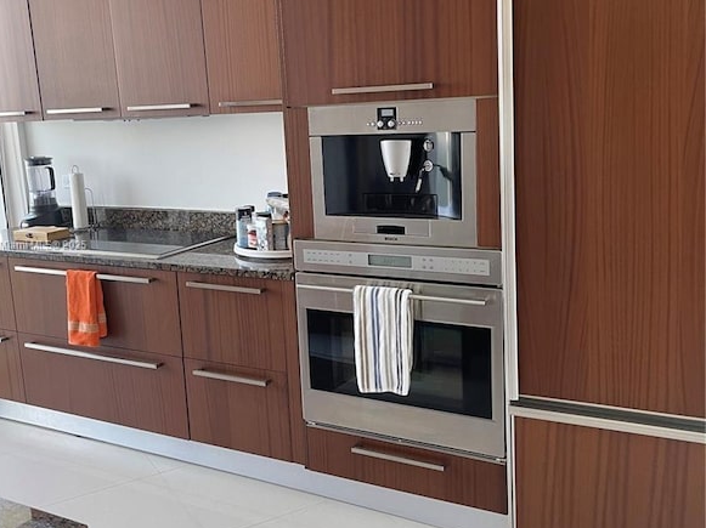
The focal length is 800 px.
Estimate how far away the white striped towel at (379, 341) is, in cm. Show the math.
Edge pixels: (383, 285), (383, 394)
True size ≈ 34.7 cm
Apparent size = 394 - 285 = 109 px
Depth = focal length * true size / apparent size = 800 * 34.7 / 109 = 254.7 cm
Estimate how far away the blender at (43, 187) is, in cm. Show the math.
Edge pixels: (43, 156), (43, 226)
True size ≈ 34.9 cm
Apparent size = 226 - 156 = 70 px
Depth = focal length * true size / apparent size = 800 * 34.9 / 70 = 398.9 cm
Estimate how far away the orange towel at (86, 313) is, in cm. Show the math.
Edge pixels: (84, 270), (88, 347)
True size ≈ 31.3 cm
Apparent size = sqrt((88 - 84)^2 + (347 - 270)^2) = 77 px
Depth = focal length * true size / apparent size = 800 * 31.3 / 77 = 325.2 cm
